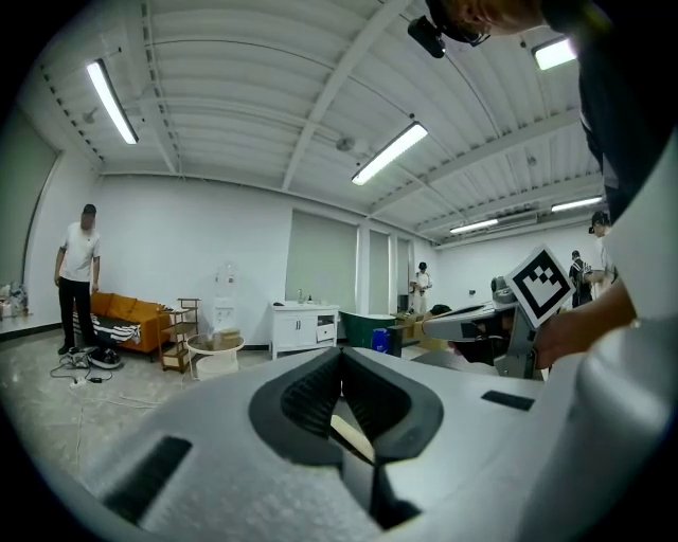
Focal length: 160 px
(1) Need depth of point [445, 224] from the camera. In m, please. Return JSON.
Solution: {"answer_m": 3.731}
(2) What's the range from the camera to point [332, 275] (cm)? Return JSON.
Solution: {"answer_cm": 333.6}
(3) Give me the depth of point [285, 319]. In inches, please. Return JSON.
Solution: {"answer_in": 86.0}
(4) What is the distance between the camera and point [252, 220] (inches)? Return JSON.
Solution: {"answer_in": 102.1}
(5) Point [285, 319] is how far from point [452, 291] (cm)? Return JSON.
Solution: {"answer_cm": 534.3}
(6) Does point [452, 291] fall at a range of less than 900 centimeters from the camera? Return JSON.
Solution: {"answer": true}
